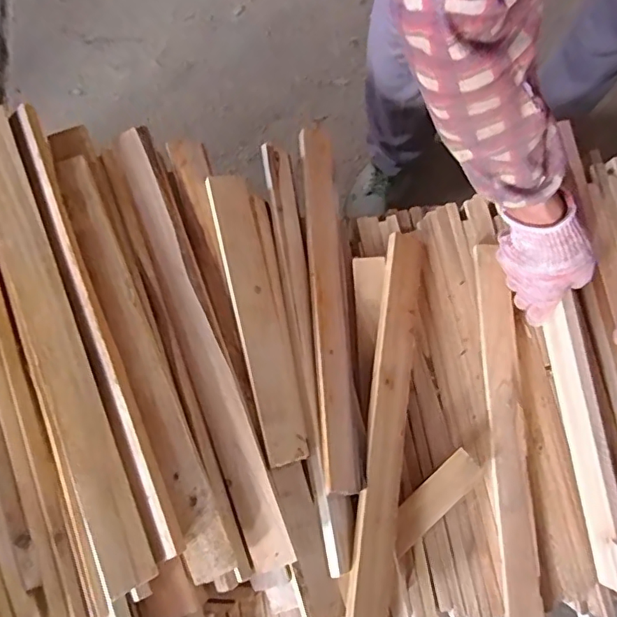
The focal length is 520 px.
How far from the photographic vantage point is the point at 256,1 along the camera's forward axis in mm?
1091

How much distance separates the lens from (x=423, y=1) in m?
0.333

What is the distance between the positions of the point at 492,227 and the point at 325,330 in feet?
0.847

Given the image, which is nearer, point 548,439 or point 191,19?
point 548,439

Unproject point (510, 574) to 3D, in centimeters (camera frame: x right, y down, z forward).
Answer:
(22.8, 30.0, 55.8)

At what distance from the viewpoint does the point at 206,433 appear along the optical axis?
52.6 centimetres

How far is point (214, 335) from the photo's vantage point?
546mm

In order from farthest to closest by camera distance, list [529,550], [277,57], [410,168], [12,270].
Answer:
[277,57] > [410,168] > [529,550] > [12,270]

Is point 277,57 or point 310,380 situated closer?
point 310,380

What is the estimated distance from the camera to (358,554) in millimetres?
512

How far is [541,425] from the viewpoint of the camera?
1.973 ft

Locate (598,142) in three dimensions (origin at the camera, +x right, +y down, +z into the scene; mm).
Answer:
(582, -332, 1045)

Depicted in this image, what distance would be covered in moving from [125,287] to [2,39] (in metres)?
0.851

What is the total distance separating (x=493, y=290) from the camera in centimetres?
63.6

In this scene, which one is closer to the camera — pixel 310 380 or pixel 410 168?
pixel 310 380

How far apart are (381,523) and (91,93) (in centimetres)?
96.6

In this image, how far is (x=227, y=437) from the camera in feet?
1.720

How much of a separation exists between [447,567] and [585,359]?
285 mm

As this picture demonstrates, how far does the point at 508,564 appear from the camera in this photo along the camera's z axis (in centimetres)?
56.2

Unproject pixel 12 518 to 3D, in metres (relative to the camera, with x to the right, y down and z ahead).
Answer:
(-0.269, 0.192, 0.471)

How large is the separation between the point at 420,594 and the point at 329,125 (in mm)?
830

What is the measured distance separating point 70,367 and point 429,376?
0.398 meters

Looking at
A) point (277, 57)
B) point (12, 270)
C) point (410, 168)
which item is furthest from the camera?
point (277, 57)
